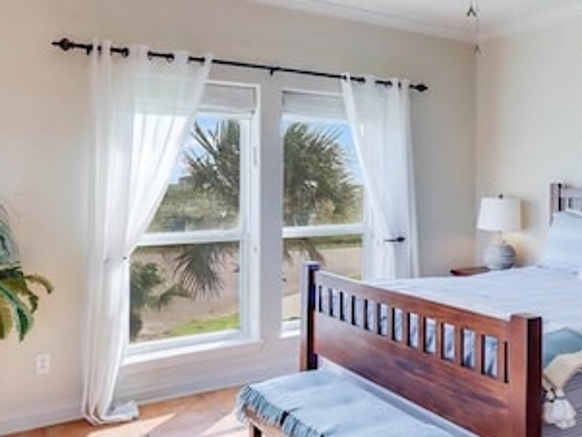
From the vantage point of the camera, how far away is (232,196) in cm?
406

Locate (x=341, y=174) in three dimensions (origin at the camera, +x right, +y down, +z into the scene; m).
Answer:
(0.39, -0.33, 4.39)

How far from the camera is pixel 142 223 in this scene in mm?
3576

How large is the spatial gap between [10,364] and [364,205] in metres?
2.47

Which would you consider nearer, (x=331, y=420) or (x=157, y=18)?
(x=331, y=420)

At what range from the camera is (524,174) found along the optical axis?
14.5 ft

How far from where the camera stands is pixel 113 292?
3.51m

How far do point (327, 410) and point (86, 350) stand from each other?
1735 millimetres

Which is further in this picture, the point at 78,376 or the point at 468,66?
the point at 468,66

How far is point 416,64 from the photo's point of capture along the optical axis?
14.8ft

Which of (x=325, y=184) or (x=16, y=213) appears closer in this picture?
(x=16, y=213)

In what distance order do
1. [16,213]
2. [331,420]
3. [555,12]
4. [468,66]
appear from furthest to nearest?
[468,66]
[555,12]
[16,213]
[331,420]

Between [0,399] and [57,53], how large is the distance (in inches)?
74.4

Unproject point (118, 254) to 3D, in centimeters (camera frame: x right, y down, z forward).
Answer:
(-96, 19, 352)

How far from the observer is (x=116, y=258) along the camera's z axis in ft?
11.5

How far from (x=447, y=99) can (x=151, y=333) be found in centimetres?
284

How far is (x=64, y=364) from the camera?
11.6 ft

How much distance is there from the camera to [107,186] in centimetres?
349

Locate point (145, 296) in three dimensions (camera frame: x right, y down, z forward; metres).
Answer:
(-0.88, 0.48, 3.85)

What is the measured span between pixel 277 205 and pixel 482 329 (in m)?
2.21

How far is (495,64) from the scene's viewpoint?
464 centimetres

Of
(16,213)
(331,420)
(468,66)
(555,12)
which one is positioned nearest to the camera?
(331,420)

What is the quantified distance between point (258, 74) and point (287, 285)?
1451 mm
